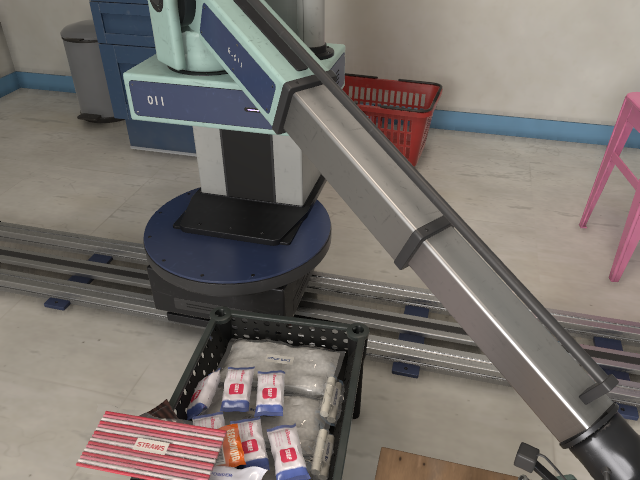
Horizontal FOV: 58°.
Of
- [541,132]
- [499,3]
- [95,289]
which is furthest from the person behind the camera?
[541,132]

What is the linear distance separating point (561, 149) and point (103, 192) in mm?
1707

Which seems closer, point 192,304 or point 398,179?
point 398,179

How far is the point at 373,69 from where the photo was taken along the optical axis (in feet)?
7.634

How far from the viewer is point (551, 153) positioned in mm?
2187

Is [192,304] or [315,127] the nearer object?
[315,127]

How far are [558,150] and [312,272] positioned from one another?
4.217ft

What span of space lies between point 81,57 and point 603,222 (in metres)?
2.024

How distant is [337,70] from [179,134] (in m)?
1.163

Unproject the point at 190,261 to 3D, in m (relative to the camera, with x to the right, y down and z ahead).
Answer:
(-0.276, 0.046, 1.219)

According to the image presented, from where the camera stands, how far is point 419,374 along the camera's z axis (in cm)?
127.0

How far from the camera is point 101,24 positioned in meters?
1.906

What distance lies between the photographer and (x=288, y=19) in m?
1.132

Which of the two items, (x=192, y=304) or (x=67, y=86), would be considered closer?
(x=192, y=304)

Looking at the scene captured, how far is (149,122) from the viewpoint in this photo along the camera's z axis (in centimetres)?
214.9

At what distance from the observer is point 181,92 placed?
1.015 meters

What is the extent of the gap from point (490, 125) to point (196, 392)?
178.7 centimetres

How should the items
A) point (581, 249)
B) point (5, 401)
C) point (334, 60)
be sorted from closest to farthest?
point (334, 60)
point (5, 401)
point (581, 249)

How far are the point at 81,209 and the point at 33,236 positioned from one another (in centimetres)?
22.4

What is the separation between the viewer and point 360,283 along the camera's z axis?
1.479 meters

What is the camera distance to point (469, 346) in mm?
1341

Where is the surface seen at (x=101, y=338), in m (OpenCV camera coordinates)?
(-0.523, 0.236, 1.368)

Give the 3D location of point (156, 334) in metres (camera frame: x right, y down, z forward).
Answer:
(-0.394, 0.228, 1.379)
